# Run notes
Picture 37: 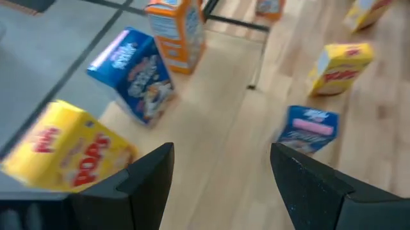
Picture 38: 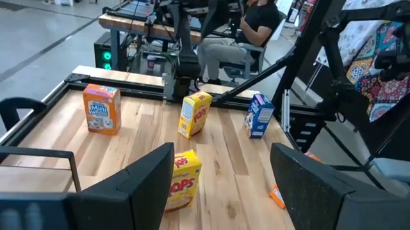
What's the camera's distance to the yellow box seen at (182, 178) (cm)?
36.5

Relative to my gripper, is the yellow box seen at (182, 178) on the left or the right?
left

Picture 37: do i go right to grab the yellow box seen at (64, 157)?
No.

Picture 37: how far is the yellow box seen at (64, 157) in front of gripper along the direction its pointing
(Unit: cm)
6.2

